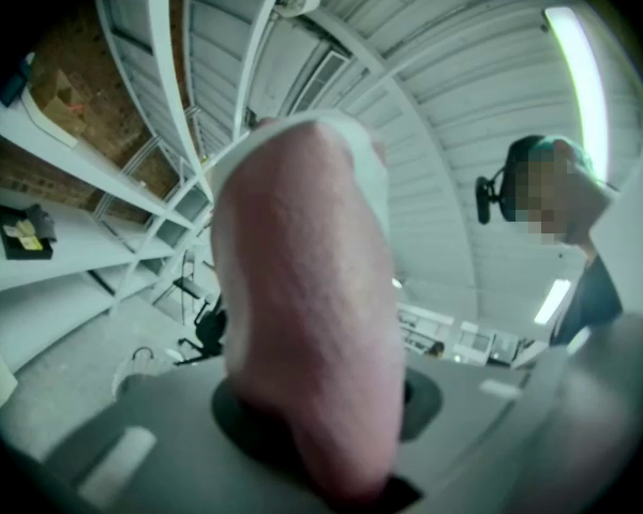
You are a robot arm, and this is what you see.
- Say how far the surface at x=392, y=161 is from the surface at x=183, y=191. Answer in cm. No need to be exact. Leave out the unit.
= 206
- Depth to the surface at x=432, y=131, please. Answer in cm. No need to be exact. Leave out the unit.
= 103
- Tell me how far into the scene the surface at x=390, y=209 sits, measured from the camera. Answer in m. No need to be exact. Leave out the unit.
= 2.29
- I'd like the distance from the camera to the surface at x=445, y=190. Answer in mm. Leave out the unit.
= 1312
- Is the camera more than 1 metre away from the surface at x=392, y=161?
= Yes
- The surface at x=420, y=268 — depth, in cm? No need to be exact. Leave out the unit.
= 295
